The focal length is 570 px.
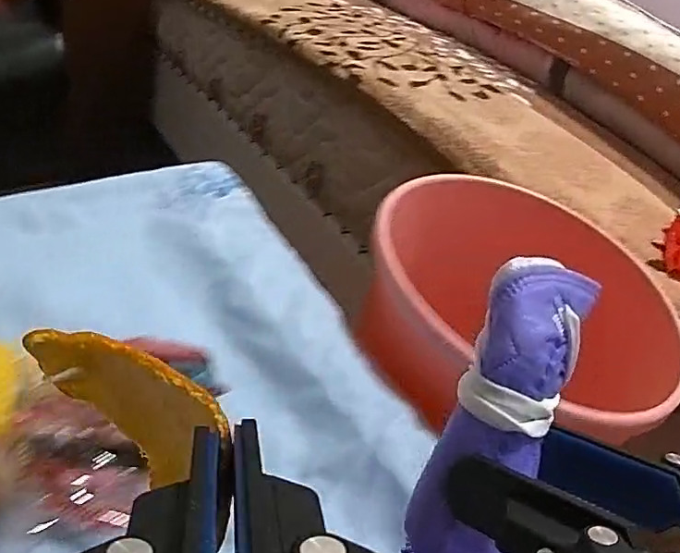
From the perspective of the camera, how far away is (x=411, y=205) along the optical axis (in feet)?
1.23

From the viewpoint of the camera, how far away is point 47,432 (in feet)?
0.60

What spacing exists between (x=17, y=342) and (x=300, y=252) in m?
0.58

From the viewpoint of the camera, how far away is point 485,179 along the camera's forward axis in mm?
412

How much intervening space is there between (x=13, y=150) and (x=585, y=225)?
105.1 centimetres

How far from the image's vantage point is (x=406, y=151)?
597 millimetres

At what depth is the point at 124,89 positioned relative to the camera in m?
1.08

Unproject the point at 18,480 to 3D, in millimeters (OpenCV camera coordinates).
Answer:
(-114, 75, 172)

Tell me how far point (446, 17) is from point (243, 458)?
86.4cm

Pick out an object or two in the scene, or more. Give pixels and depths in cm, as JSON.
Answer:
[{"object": "blue-clothed table", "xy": [74, 259], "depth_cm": 28.6}, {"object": "bed", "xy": [499, 55], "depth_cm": 76.5}]

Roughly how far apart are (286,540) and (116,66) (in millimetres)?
1155

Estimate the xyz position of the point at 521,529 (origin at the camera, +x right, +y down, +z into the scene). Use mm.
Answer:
(43, 55, 114)

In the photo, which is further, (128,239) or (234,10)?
(234,10)

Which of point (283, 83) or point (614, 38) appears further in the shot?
point (283, 83)

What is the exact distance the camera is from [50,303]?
10.32 inches

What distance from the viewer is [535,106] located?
63.4cm

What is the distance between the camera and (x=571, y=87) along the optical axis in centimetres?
68.2

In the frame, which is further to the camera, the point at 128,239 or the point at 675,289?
the point at 675,289
